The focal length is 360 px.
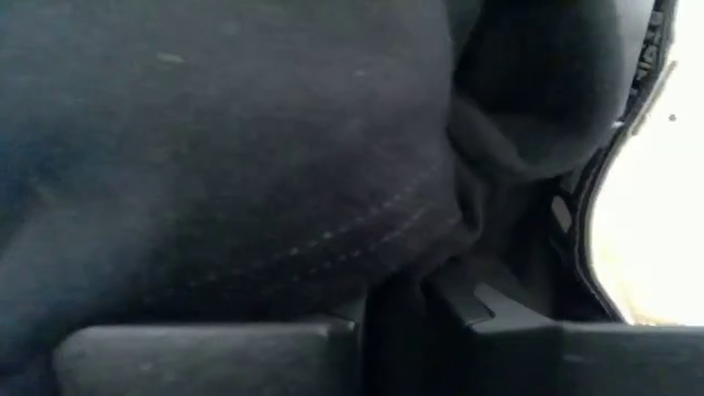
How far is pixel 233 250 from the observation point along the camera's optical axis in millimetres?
60

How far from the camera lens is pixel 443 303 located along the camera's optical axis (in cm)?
7.0

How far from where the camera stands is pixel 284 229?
0.062 meters

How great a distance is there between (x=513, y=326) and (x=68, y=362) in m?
0.058

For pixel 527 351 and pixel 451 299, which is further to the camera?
pixel 451 299

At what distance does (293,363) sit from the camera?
0.035m

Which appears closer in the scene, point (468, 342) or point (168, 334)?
point (168, 334)

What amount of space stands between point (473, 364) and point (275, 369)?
38 millimetres

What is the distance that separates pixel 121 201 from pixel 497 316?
0.214ft

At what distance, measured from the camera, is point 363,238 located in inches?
2.60

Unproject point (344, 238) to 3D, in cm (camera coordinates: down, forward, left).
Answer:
(0.7, 6.5, 0.1)

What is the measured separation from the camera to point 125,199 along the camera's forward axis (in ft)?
0.188

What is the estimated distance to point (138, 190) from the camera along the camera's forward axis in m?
0.057

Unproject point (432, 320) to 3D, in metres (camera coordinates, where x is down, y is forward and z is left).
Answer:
(0.026, 0.076, -0.018)

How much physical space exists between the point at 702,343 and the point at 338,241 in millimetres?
48

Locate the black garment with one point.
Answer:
(297, 154)

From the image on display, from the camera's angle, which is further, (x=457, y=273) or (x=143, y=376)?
(x=457, y=273)

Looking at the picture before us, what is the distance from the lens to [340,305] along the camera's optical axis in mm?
63
